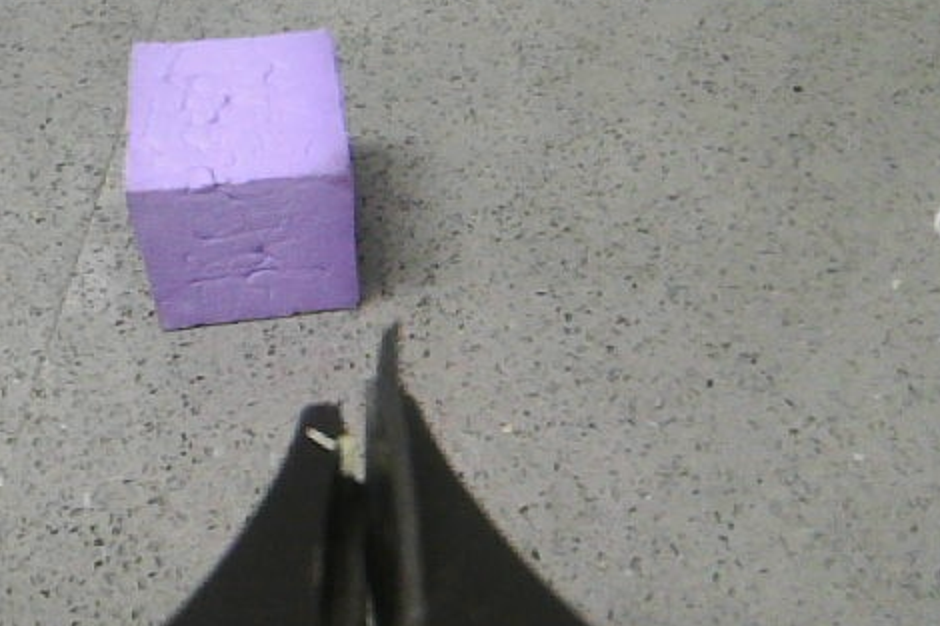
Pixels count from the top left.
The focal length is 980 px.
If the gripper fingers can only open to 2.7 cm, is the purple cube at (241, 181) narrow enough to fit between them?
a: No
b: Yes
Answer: a
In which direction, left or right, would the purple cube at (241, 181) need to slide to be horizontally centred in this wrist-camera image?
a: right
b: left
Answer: a
